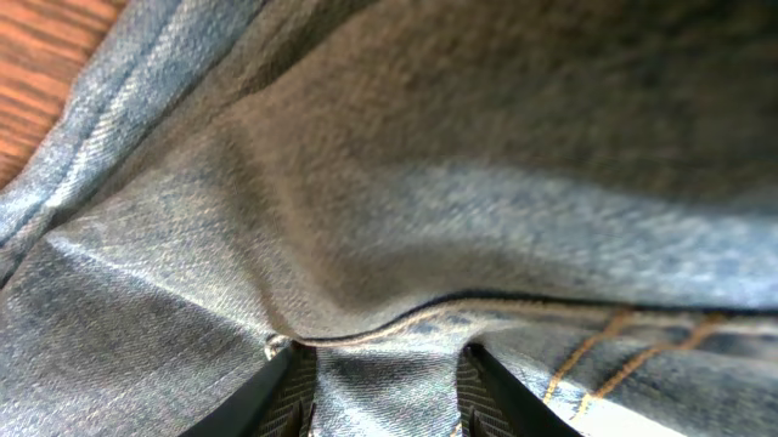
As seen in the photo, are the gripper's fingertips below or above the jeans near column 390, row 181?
below
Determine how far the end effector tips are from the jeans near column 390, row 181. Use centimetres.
4.7cm
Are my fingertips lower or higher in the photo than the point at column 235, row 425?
higher
